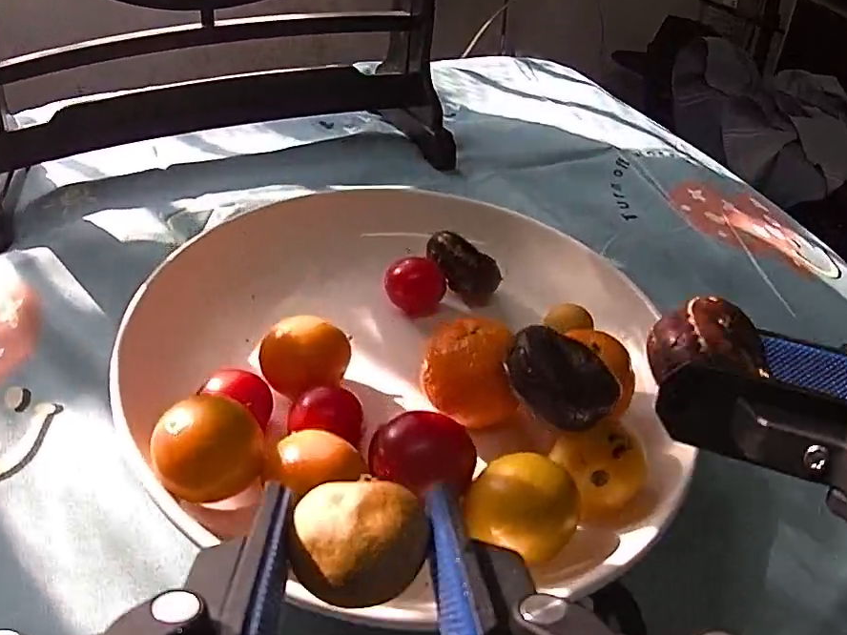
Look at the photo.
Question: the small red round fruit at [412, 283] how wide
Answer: 0.032m

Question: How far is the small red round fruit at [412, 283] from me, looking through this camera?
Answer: 0.289m

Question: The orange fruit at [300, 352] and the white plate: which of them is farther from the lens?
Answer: the white plate

